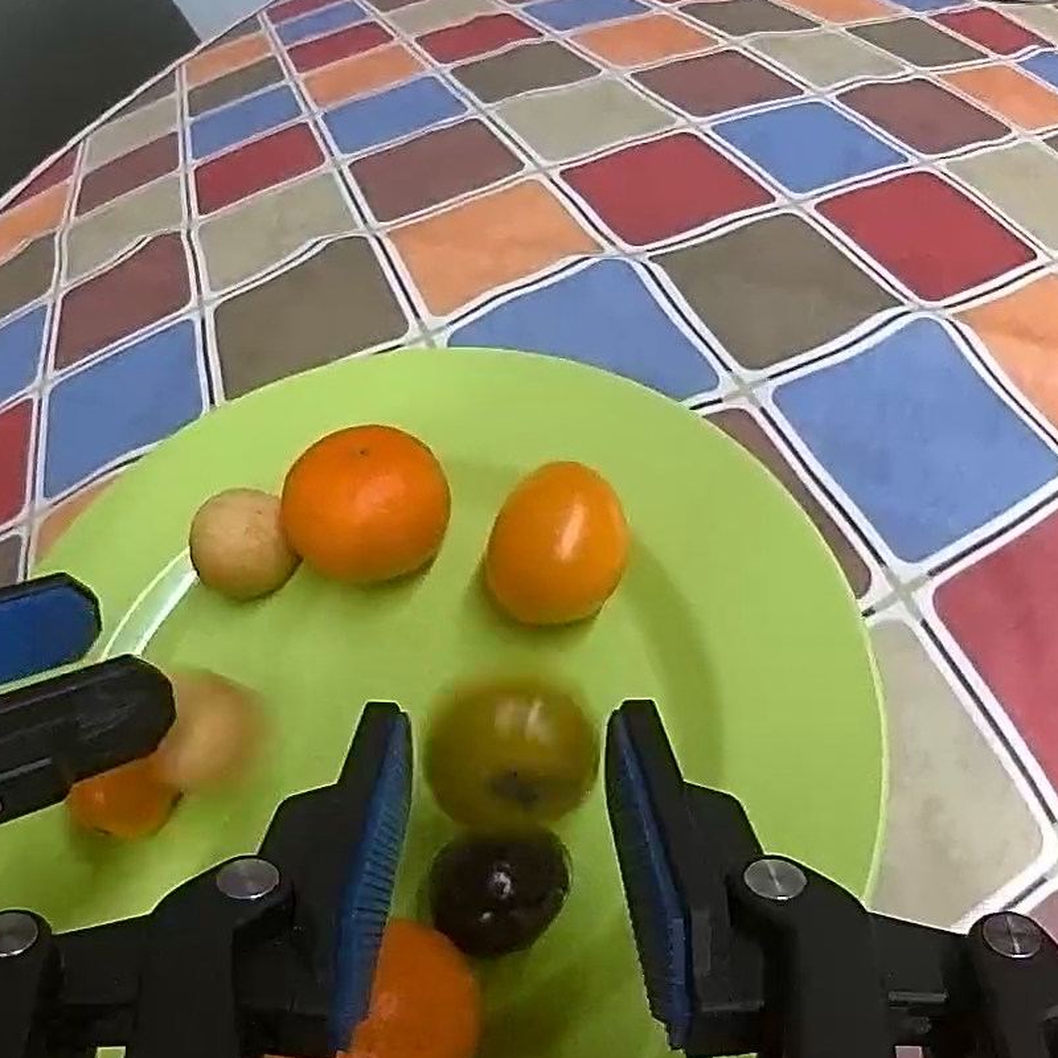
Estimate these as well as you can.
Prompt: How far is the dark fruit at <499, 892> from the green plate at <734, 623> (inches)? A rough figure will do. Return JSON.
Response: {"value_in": 3}

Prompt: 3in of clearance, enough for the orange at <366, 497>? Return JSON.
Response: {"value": true}

